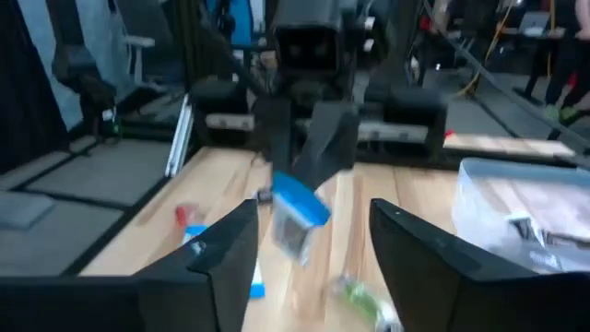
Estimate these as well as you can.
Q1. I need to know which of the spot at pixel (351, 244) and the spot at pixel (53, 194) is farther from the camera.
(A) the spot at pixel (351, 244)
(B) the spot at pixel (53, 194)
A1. B

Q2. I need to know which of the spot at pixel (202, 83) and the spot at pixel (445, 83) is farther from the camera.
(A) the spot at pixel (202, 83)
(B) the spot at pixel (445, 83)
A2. B

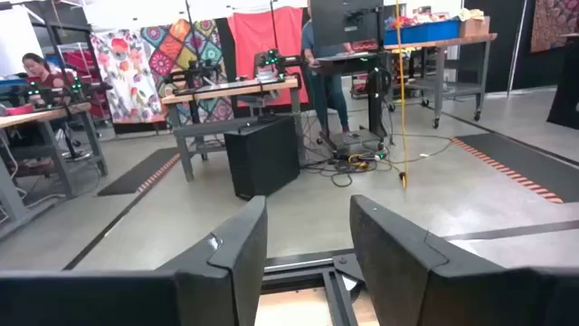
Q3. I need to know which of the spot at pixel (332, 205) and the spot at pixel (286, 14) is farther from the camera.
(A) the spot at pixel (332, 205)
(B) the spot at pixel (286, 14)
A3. B

